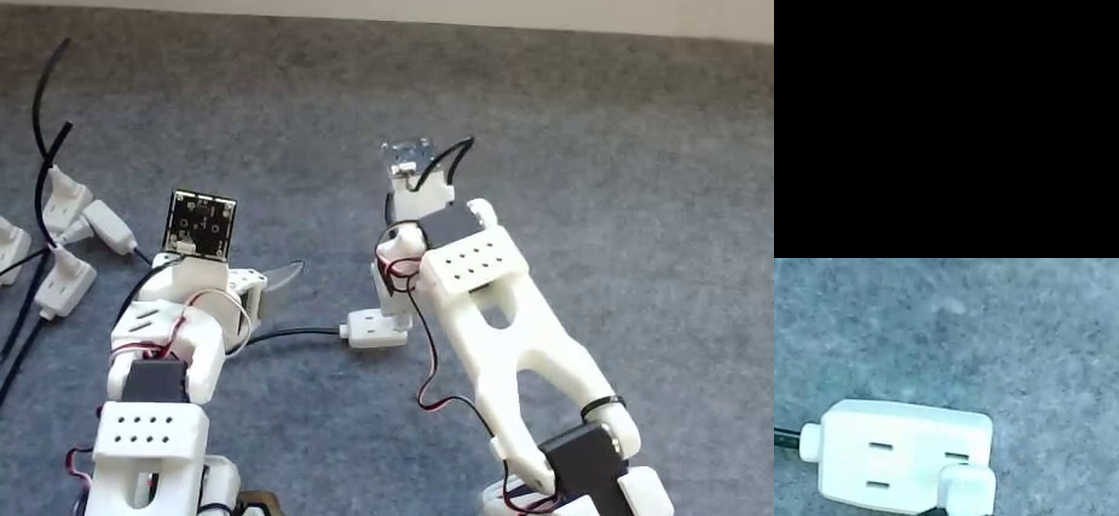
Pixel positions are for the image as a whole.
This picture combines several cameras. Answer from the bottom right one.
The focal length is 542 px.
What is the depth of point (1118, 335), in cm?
16.0
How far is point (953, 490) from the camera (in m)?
0.143
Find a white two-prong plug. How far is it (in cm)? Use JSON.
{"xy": [965, 490], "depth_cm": 14.2}
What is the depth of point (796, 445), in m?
0.171
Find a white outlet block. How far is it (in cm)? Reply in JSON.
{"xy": [892, 451], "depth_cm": 15.2}
